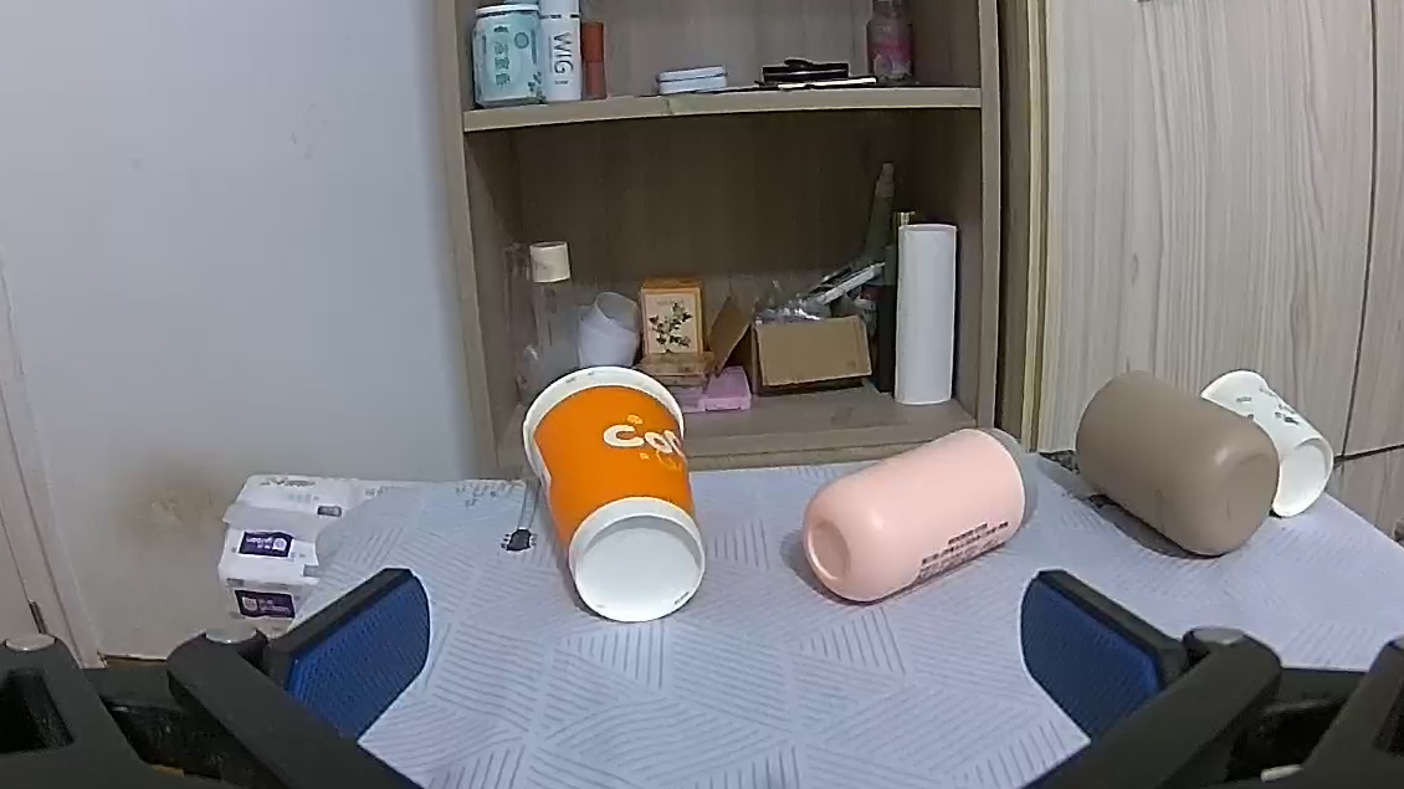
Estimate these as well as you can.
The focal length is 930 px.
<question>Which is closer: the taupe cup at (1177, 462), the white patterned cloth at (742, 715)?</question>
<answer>the white patterned cloth</answer>
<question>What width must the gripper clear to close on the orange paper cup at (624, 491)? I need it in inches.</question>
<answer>2.8 in</answer>
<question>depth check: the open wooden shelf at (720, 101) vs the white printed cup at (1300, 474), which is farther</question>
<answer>the open wooden shelf</answer>
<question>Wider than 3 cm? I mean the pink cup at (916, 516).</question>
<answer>yes</answer>
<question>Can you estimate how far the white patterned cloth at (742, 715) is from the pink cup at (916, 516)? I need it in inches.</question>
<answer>5.0 in</answer>
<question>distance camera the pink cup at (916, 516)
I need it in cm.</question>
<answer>41.3 cm</answer>
